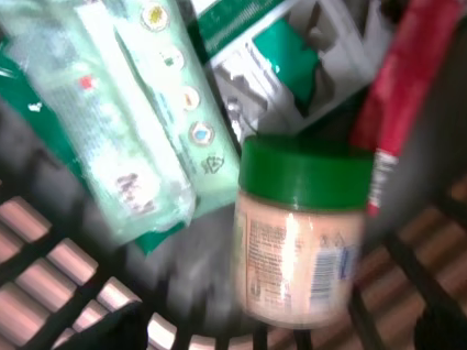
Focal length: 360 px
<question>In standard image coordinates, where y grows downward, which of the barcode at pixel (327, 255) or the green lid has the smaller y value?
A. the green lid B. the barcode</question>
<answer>A. the green lid</answer>
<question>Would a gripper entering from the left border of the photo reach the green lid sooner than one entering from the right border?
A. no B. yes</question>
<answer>A. no</answer>
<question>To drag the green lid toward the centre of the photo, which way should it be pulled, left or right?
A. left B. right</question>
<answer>A. left</answer>
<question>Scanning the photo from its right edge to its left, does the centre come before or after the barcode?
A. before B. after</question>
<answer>B. after</answer>
